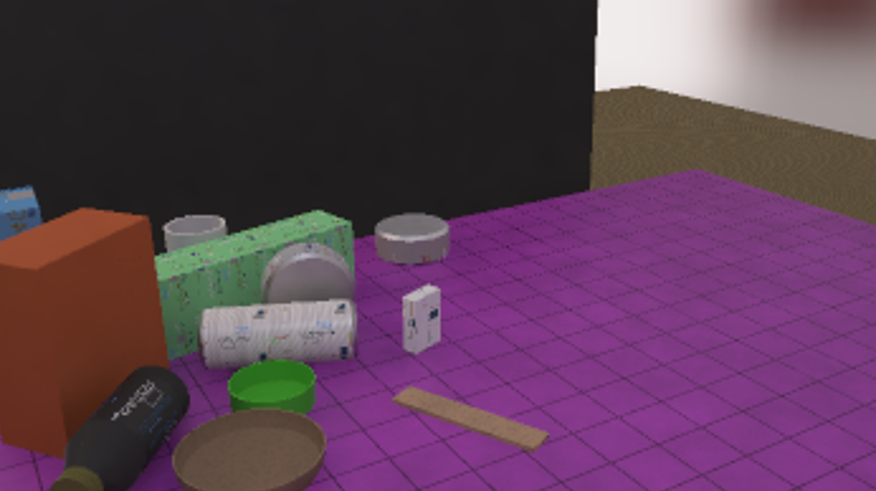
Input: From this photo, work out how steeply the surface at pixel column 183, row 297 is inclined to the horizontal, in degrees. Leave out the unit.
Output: 90
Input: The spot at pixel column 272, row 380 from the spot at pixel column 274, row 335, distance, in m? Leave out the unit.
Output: 0.04
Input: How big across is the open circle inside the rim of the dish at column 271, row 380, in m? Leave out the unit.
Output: 0.07
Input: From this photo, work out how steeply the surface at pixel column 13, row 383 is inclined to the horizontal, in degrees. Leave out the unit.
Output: 90
